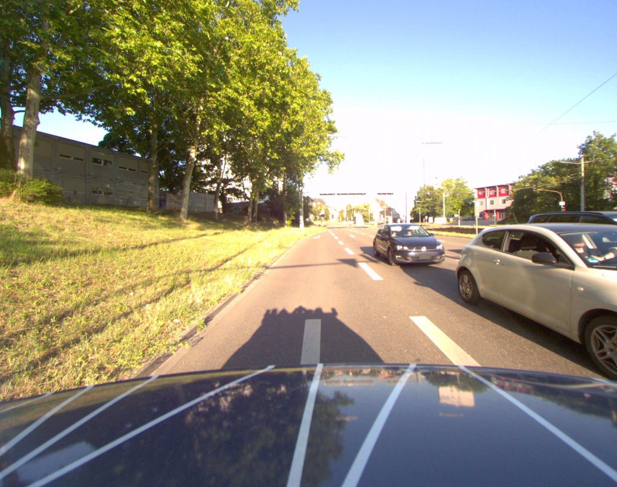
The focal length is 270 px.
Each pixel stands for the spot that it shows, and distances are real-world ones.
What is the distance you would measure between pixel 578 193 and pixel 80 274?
65.1 metres

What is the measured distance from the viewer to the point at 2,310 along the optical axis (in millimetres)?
4482

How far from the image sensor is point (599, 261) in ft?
12.2

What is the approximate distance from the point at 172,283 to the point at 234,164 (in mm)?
42923

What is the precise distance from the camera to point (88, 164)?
2572cm

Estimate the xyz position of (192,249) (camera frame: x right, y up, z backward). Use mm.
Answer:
(-4996, -241, -12205)

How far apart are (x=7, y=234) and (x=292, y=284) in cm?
783

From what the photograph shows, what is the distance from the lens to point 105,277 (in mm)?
6801

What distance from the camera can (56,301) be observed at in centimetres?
515

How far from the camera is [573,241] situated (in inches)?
130

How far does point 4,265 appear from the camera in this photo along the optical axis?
5.71m

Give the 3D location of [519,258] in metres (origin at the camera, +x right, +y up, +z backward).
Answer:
(3.23, -0.22, -4.06)

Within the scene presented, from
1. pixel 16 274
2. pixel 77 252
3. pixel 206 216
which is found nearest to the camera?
pixel 16 274

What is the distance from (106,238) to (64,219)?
2.24 m

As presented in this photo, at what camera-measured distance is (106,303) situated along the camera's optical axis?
5.49 metres

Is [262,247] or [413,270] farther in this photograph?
[262,247]

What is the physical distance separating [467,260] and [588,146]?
5742 cm

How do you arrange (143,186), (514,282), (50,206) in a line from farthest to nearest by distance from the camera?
1. (143,186)
2. (50,206)
3. (514,282)

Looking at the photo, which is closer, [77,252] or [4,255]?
[4,255]

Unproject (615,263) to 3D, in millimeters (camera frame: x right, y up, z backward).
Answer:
(4219, -272, -3598)

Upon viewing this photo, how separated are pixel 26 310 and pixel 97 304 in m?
0.92

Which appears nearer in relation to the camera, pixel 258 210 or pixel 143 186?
pixel 143 186

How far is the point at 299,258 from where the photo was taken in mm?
13139
